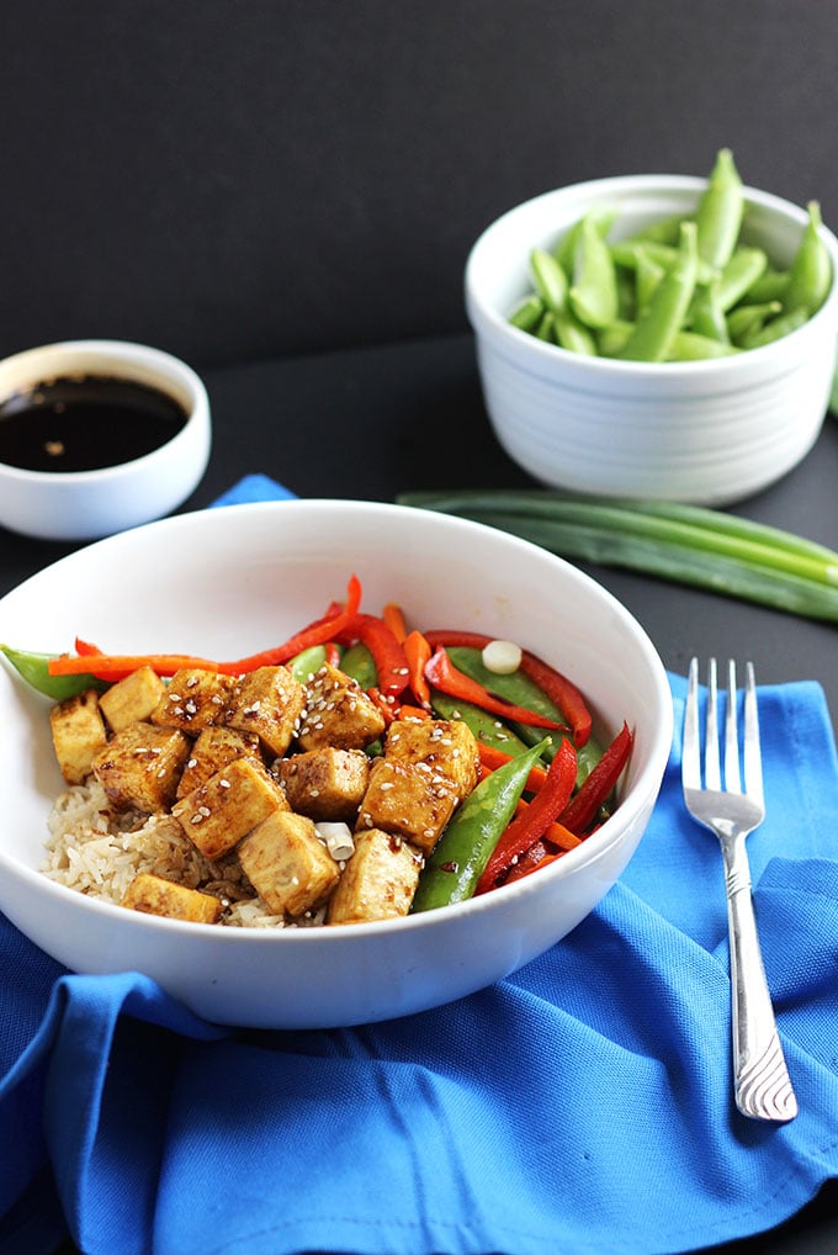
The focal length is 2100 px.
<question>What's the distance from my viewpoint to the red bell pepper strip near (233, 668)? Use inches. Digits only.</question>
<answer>26.1</answer>
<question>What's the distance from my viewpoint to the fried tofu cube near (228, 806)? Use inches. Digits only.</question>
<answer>22.7</answer>
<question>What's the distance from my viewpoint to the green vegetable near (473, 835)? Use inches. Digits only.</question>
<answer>23.0</answer>
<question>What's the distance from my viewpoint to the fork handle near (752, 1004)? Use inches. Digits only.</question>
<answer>22.7</answer>
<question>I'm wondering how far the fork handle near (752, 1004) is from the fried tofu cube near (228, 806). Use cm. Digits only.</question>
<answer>15.3</answer>
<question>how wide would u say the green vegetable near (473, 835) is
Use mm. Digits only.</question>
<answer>14</answer>
